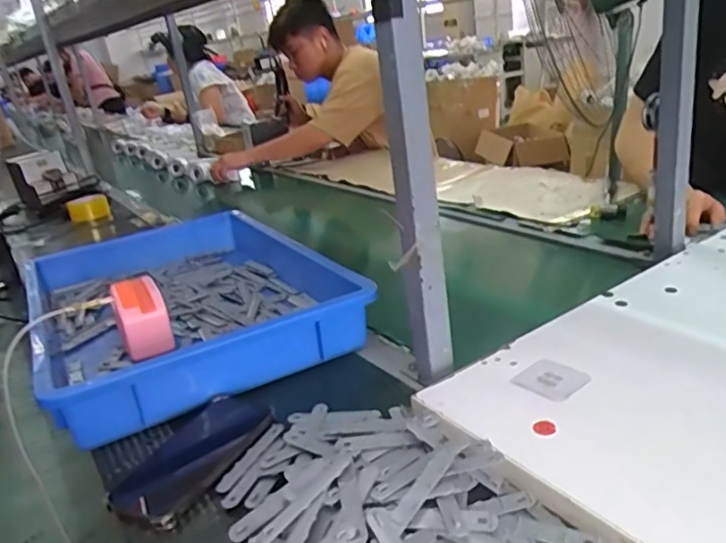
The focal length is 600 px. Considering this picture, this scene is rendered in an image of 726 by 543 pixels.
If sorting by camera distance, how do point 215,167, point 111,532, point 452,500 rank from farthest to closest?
1. point 215,167
2. point 111,532
3. point 452,500

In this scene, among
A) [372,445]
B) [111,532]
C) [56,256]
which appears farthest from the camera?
[111,532]

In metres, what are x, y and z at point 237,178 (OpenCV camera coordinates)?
(-0.420, -0.312, 2.008)

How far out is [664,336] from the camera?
0.589 meters

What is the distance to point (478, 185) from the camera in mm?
1398

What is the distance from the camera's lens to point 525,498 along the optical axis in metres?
0.455

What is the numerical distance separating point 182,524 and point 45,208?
161.8 centimetres

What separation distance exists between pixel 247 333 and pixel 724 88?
1.018 metres

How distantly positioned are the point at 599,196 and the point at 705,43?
31.8cm

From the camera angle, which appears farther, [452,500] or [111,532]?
[111,532]

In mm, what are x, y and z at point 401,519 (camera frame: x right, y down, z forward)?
(28, 178, 430)

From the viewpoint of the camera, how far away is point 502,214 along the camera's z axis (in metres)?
1.159

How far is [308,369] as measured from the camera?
0.710 metres

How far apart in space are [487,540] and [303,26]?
204.9 centimetres

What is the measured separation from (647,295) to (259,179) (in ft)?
5.091

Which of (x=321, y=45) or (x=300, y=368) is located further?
(x=321, y=45)

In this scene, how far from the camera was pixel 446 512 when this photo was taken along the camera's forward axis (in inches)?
16.78

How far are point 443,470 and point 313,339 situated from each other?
272mm

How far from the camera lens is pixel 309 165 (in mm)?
2072

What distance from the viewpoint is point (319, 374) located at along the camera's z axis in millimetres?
713

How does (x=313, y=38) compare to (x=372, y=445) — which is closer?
(x=372, y=445)

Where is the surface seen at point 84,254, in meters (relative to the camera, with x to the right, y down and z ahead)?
(-0.514, -0.032, 1.109)

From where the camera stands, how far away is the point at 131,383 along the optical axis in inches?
23.25
